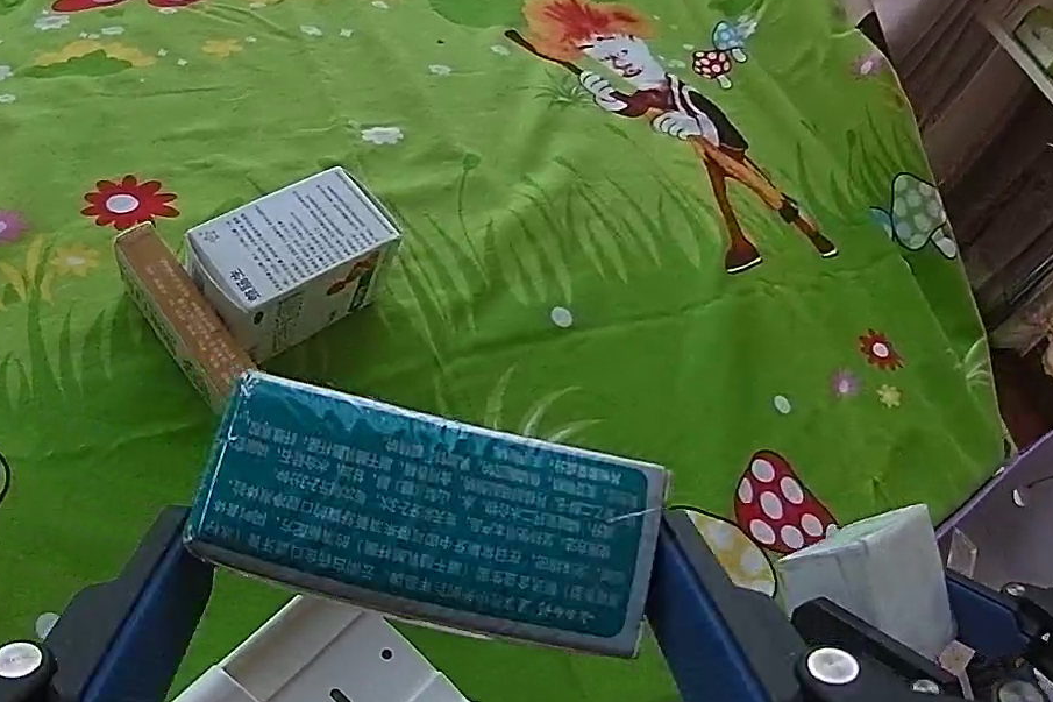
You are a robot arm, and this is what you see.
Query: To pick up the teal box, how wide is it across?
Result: 3.0cm
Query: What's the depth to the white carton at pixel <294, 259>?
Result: 23.6cm
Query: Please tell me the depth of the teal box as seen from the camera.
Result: 10.2cm
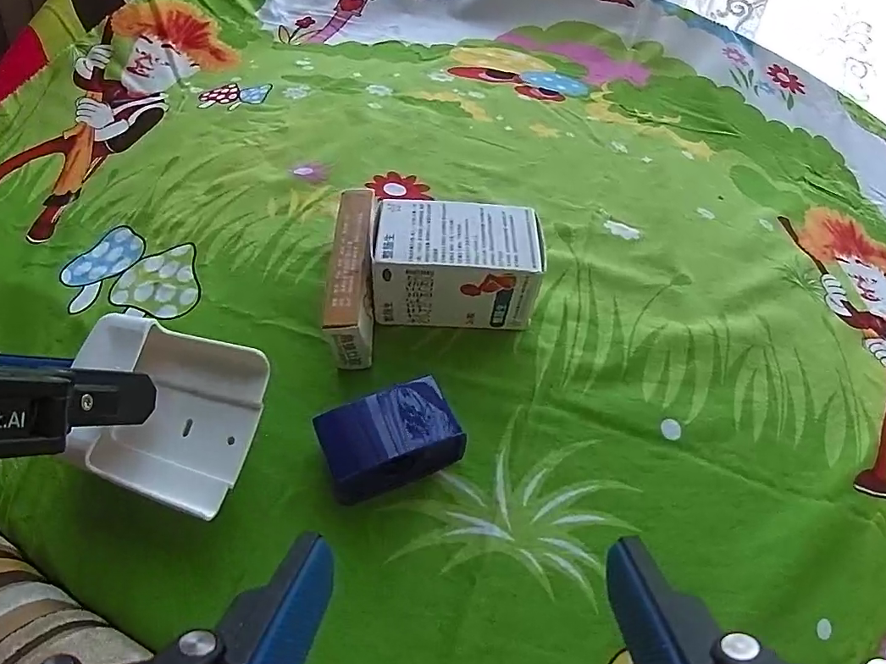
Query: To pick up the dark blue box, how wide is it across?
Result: 4.7cm
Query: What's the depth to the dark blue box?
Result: 17.5cm
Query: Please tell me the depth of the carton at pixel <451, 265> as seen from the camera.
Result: 19.5cm
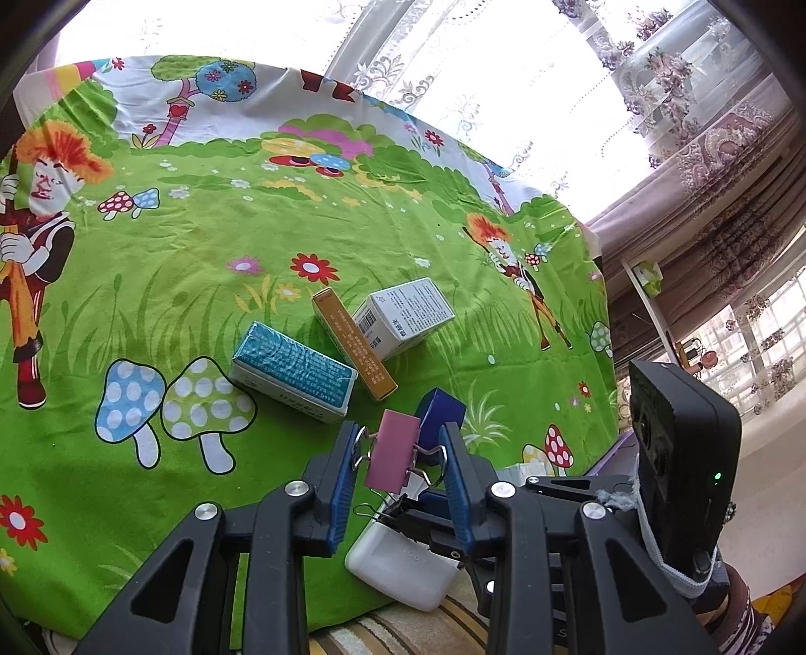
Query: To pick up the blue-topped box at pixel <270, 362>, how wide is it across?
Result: 3.5cm
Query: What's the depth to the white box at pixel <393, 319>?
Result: 20.3cm
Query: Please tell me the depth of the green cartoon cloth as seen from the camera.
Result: 20.2cm
